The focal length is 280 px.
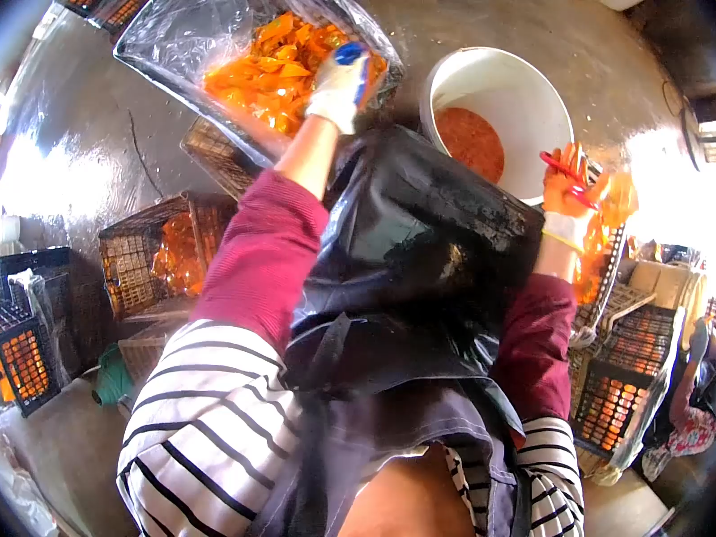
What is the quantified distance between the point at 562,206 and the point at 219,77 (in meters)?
0.627

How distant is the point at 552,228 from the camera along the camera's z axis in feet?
0.997

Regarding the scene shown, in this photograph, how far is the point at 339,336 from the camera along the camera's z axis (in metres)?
0.205

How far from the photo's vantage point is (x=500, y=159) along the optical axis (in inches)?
26.32

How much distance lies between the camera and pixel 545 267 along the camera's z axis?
0.304m

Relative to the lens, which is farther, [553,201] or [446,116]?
[446,116]

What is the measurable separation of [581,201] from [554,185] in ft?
0.176

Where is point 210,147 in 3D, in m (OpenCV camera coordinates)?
(-0.391, -0.319, 0.601)

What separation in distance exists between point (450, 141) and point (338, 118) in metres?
0.458

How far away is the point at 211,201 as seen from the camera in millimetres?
588

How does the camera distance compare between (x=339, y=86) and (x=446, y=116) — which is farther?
(x=446, y=116)

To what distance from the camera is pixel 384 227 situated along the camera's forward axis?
1.169 feet

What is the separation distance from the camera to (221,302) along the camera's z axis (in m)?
0.190

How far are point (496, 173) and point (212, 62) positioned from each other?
0.744 m

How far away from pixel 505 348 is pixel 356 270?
0.225m

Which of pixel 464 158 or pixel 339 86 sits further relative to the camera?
pixel 464 158

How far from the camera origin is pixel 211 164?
0.528 metres

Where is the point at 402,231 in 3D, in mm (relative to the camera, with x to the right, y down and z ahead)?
(59, -49, 360)

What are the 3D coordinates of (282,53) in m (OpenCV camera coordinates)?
(-0.146, -0.420, 0.404)

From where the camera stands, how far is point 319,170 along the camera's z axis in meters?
0.315

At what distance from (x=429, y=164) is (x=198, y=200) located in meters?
0.547
